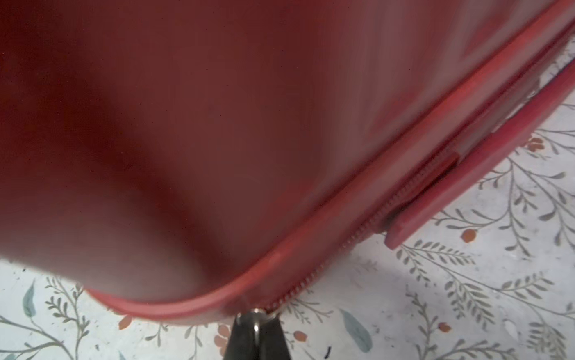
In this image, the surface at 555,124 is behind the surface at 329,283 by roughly 4.4cm.
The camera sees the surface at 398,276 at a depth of 19.4cm.
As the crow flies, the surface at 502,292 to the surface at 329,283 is 10.3cm.
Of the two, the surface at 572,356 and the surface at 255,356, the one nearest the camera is the surface at 255,356.
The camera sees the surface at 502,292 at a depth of 18.8cm.
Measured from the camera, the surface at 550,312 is 18.2cm away.
